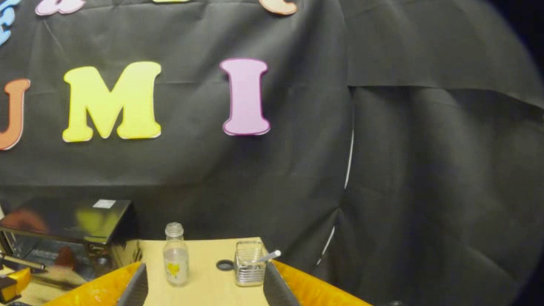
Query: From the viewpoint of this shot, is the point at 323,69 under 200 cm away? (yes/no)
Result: Yes
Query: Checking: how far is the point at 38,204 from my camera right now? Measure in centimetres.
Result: ~37.1 cm
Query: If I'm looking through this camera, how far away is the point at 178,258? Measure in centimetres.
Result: ~41.5 cm
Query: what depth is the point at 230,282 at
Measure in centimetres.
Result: ~47.9 cm
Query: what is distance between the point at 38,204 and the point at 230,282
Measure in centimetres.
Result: ~55.7 cm
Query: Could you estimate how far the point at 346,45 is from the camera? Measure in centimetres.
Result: ~84.3 cm
